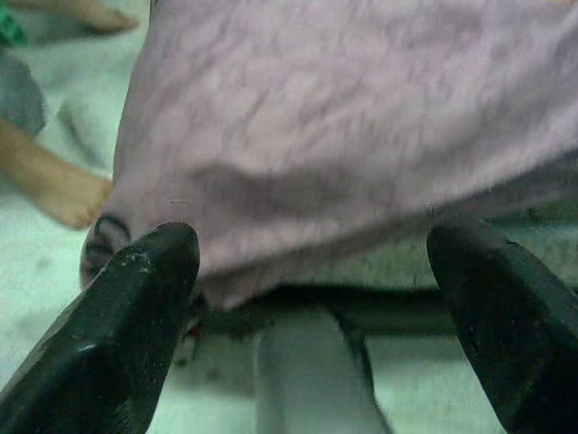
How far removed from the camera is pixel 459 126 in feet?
0.450

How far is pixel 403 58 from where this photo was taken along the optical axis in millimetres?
154

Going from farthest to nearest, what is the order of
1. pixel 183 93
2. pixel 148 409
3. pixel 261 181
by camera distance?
pixel 183 93 > pixel 261 181 > pixel 148 409

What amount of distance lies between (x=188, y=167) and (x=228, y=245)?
36 millimetres

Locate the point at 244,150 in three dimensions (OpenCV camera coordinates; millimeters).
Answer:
(-18, -26, 144)

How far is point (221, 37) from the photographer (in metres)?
0.173

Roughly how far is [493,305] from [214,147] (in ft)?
0.371

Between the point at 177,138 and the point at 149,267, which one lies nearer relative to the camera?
the point at 149,267

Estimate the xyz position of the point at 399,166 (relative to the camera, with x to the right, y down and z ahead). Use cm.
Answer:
(4.0, -1.9, 13.8)

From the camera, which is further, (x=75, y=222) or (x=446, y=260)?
(x=75, y=222)

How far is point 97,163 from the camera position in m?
0.697

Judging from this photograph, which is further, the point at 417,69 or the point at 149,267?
the point at 417,69

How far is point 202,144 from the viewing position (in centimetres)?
15.1

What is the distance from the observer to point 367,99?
0.143 meters

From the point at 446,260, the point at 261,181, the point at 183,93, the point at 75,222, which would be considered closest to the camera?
the point at 446,260

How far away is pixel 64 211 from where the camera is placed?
63.6 centimetres

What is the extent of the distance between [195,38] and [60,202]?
0.583 metres

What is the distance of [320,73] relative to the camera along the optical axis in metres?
0.152

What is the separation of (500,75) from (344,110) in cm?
6.4

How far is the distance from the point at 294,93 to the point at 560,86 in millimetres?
105

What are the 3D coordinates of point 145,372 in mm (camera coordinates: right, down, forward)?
(-27, 29, 68)

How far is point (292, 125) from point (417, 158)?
49mm

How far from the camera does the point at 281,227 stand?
152 mm
